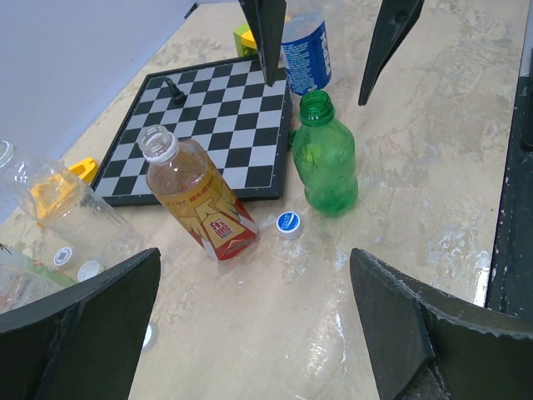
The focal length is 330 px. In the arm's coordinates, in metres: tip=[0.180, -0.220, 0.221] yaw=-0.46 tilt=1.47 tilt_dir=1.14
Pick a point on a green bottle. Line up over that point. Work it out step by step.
Green bottle: at (325, 143)
Where the gripper would land: (323, 350)
Error right in the picture ≈ 0.036 m
Error up in the picture ≈ 0.148 m
Picture right, in the arm's axes = (cos(yaw), sin(yaw)) = (cos(-0.46), sin(-0.46)) = (0.896, -0.444)
Picture up, in the arm's axes = (-sin(yaw), cos(yaw)) = (0.444, 0.896)
Move = error right × picture right + error up × picture up = 0.036 × (0.896, -0.444) + 0.148 × (0.444, 0.896) = (0.098, 0.117) m
New position = tip + move = (0.180, -0.220) + (0.098, 0.117) = (0.278, -0.103) m
Distance to move = √(0.098² + 0.117²) = 0.153 m
Lined up before the move (within 0.02 m)? 0.153 ≥ 0.02, so no
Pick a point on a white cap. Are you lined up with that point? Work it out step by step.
White cap: at (289, 225)
Where the gripper would land: (323, 350)
Error right in the picture ≈ -0.024 m
Error up in the picture ≈ 0.136 m
Picture right, in the arm's axes = (cos(yaw), sin(yaw)) = (cos(-0.46), sin(-0.46)) = (0.896, -0.444)
Picture up, in the arm's axes = (-sin(yaw), cos(yaw)) = (0.444, 0.896)
Move = error right × picture right + error up × picture up = -0.024 × (0.896, -0.444) + 0.136 × (0.444, 0.896) = (0.039, 0.133) m
New position = tip + move = (0.180, -0.220) + (0.039, 0.133) = (0.219, -0.087) m
Distance to move = √(0.039² + 0.133²) = 0.139 m
Lined up (within 0.02 m)? 0.139 ≥ 0.02, so no
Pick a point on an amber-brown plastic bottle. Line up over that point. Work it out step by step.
Amber-brown plastic bottle: at (184, 178)
Where the gripper would land: (323, 350)
Error right in the picture ≈ -0.086 m
Error up in the picture ≈ 0.116 m
Picture right, in the arm's axes = (cos(yaw), sin(yaw)) = (cos(-0.46), sin(-0.46)) = (0.896, -0.444)
Picture up, in the arm's axes = (-sin(yaw), cos(yaw)) = (0.444, 0.896)
Move = error right × picture right + error up × picture up = -0.086 × (0.896, -0.444) + 0.116 × (0.444, 0.896) = (-0.026, 0.142) m
New position = tip + move = (0.180, -0.220) + (-0.026, 0.142) = (0.154, -0.078) m
Distance to move = √((-0.026)² + 0.142²) = 0.144 m
Lined up before the move (within 0.02 m)? 0.144 ≥ 0.02, so no
